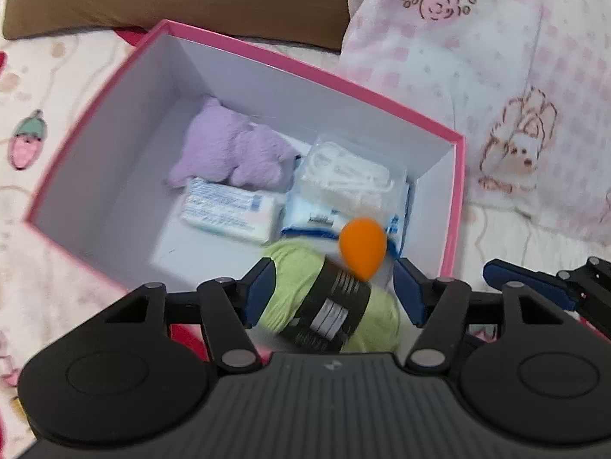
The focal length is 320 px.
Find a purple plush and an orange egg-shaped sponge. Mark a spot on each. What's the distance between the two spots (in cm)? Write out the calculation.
Purple plush: pixel (223, 148), depth ≈ 24.5 cm
Orange egg-shaped sponge: pixel (362, 237), depth ≈ 22.5 cm
Offset across the image ≈ 12.7 cm
Depth offset = 24.5 − 22.5 = 2.0 cm
Total distance = √(offset across the image² + depth offset²) = √(12.7² + 2.0²) = 12.9 cm
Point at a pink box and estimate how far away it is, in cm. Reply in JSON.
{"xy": [103, 202], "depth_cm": 21.5}
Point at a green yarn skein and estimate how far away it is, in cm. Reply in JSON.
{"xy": [297, 262], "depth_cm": 19.8}
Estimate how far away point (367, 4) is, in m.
0.25
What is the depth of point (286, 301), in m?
0.18
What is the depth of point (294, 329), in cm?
18.5
